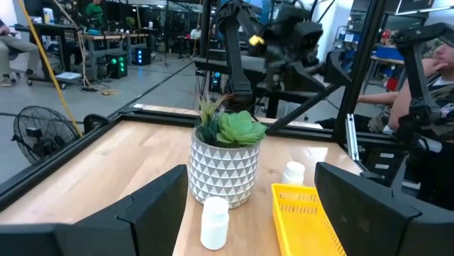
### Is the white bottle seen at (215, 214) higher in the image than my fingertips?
no

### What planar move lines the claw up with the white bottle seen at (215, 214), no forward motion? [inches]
left 1.2 in; down 6.5 in

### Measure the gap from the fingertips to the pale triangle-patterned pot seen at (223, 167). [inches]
11.2 in

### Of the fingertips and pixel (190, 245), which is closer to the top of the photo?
the fingertips

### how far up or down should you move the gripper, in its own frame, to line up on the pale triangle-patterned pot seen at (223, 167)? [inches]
down 5.4 in

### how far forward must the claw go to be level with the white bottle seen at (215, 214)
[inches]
6.5 in

